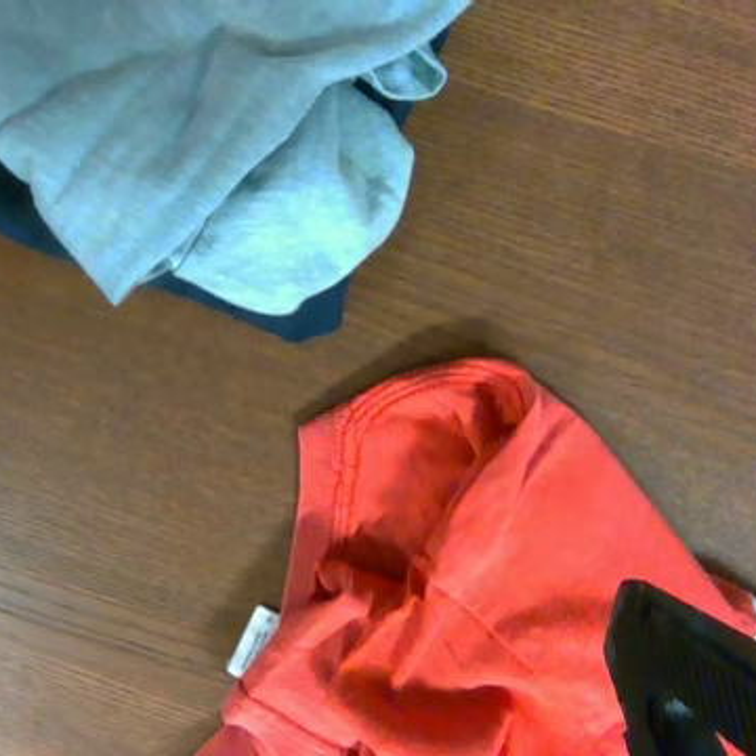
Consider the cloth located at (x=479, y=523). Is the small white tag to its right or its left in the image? Left
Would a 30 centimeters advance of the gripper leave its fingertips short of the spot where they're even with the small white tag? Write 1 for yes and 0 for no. 0
